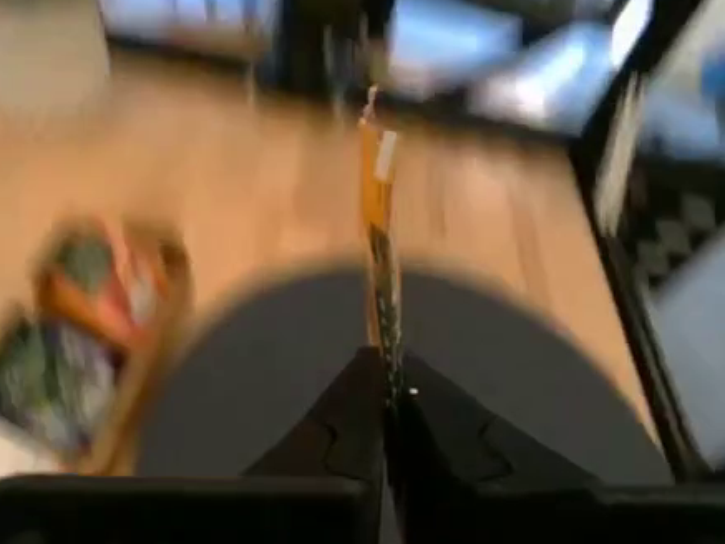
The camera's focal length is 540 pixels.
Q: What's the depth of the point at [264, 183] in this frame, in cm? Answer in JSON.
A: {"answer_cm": 54.6}
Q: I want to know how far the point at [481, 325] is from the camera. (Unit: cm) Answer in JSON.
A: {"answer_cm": 47.6}
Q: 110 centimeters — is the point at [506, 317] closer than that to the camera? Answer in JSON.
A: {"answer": true}
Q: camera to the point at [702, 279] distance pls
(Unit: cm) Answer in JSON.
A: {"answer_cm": 201.6}
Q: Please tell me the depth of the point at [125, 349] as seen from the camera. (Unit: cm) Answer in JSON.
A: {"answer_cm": 33.1}
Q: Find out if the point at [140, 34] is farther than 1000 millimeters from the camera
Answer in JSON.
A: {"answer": false}
